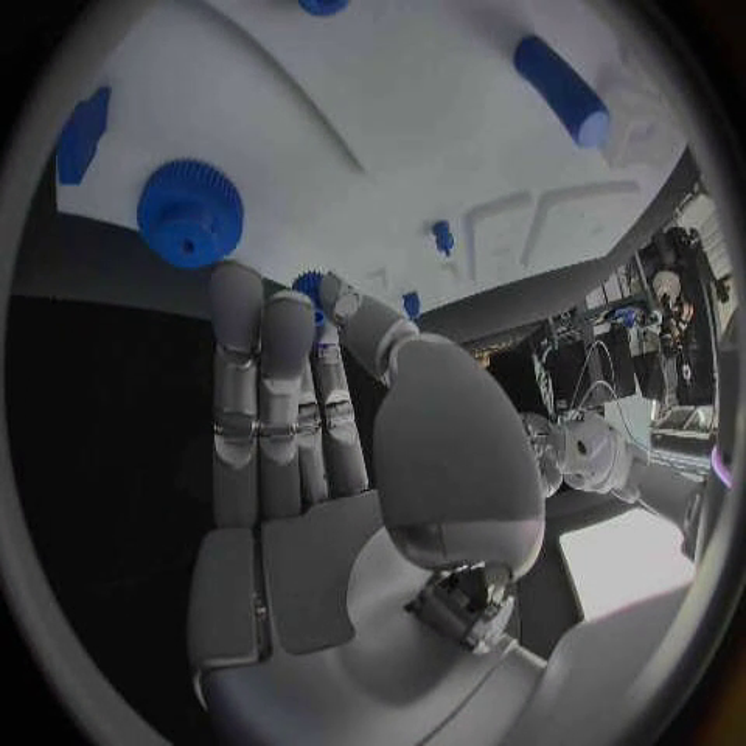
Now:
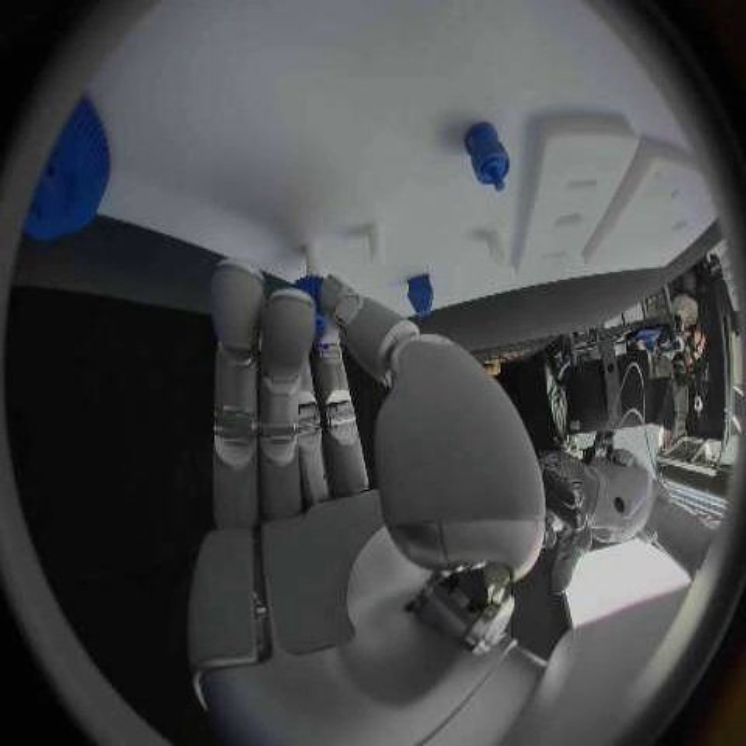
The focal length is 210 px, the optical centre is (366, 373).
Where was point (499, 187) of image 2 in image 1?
[453, 254]
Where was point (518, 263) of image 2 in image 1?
[474, 278]
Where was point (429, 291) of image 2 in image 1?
[417, 302]
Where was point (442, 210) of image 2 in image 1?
[426, 257]
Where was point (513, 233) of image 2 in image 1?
[472, 262]
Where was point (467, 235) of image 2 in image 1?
[442, 267]
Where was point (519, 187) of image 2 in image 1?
[470, 240]
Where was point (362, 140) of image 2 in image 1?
[386, 232]
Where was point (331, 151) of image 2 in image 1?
[370, 237]
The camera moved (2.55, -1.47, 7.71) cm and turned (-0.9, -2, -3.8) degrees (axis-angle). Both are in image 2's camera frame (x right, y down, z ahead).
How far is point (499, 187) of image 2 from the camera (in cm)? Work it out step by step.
Same point in image 1: (453, 254)
Lens distortion: too large to triangulate
Estimated depth ≈ 5.2 cm
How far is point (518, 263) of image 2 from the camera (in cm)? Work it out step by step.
Same point in image 1: (474, 278)
Lens distortion: too large to triangulate
Estimated depth ≈ 13.3 cm
